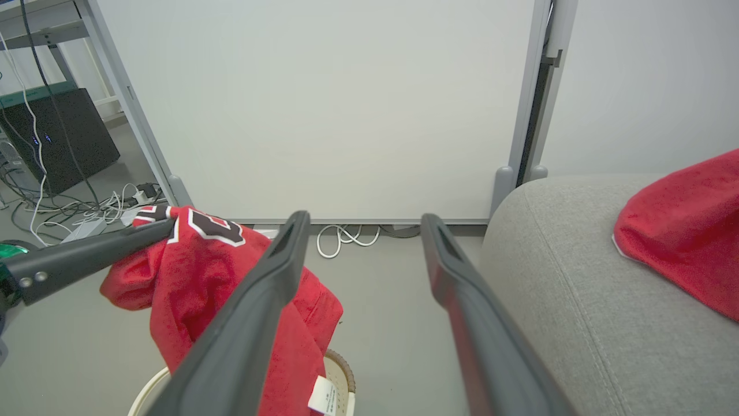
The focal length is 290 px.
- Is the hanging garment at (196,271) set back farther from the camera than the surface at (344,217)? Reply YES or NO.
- NO
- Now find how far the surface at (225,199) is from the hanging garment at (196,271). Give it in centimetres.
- ~76.1 centimetres
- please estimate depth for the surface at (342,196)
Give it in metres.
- About 0.801 metres from the camera.
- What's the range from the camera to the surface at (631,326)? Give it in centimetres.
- The surface at (631,326) sits about 21.2 centimetres away.
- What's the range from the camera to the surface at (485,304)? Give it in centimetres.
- About 6.8 centimetres from the camera.
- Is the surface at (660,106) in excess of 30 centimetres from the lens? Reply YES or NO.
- YES
